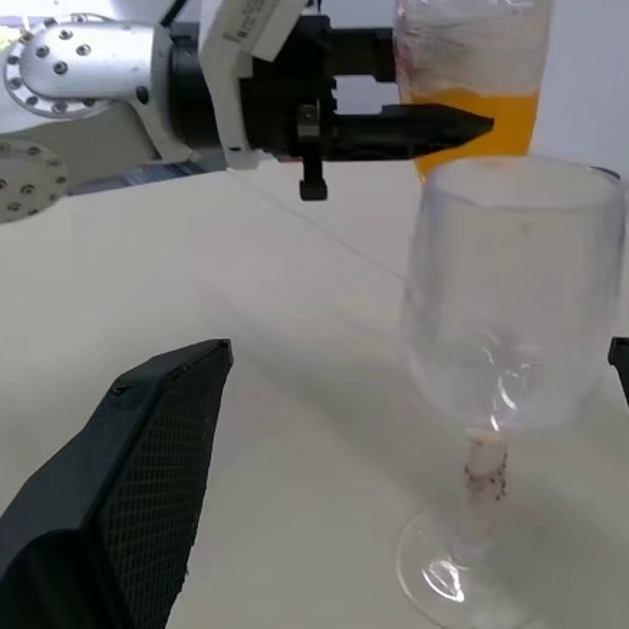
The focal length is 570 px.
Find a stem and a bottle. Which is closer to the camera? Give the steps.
Stem: pixel (478, 540), depth ≈ 26.6 cm
Bottle: pixel (473, 28), depth ≈ 22.3 cm
Depths: 22.3 < 26.6
Closer: bottle
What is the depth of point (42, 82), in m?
0.24
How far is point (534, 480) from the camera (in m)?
0.29
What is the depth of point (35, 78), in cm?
23.6
